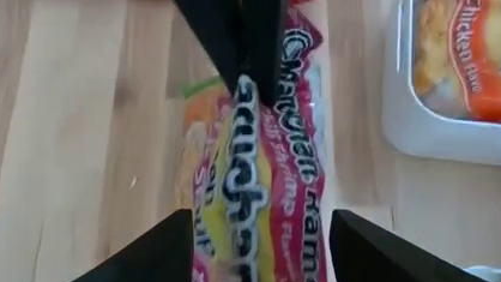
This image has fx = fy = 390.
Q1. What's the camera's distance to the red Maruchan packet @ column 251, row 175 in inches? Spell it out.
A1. Four inches.

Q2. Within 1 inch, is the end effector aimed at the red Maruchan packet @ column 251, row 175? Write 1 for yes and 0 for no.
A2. 1

